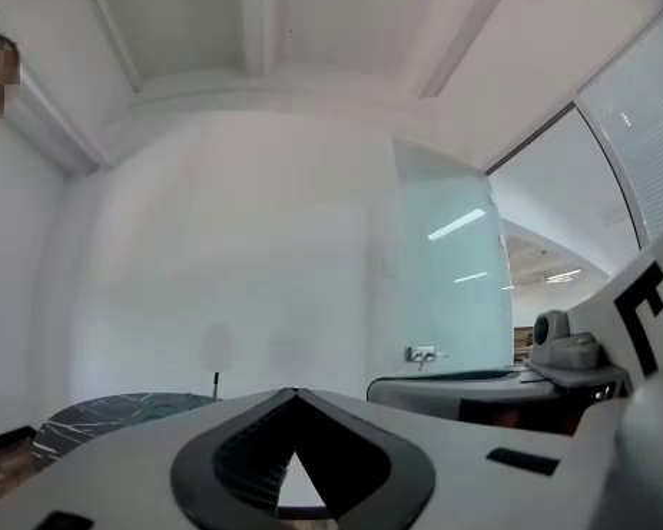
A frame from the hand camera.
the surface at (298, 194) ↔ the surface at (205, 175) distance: 0.571 meters
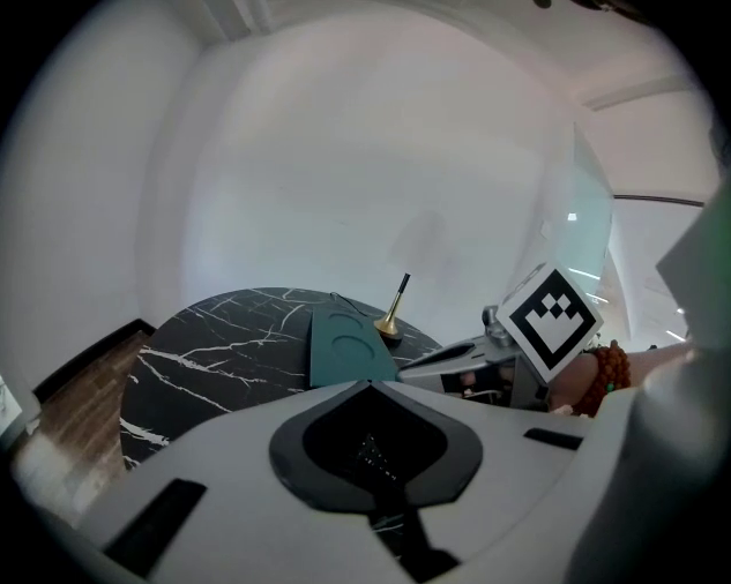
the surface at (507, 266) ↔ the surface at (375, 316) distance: 0.743 meters
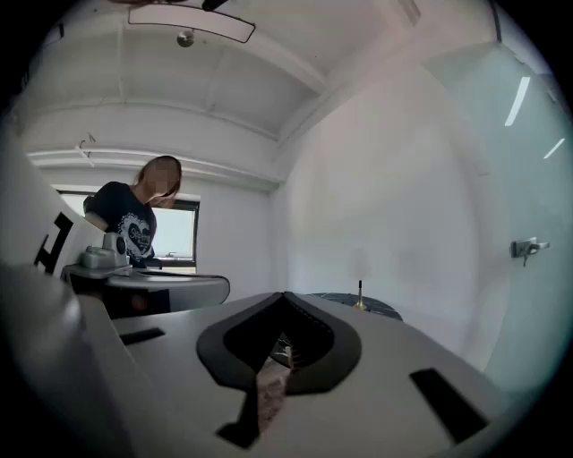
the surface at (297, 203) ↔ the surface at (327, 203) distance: 0.447 meters
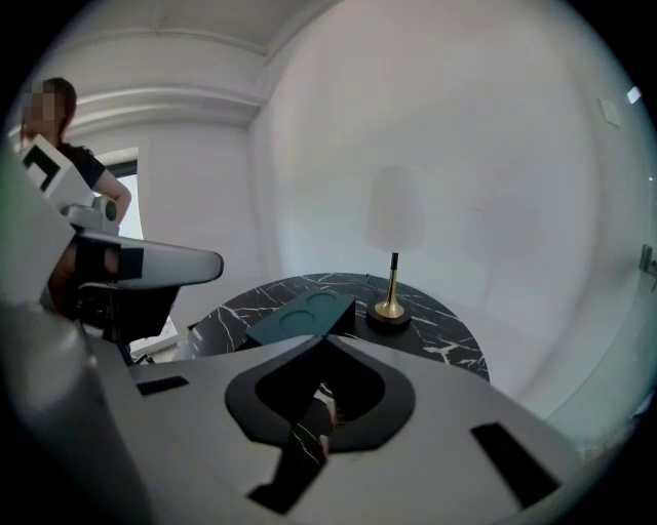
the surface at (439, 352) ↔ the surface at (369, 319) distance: 0.195 meters
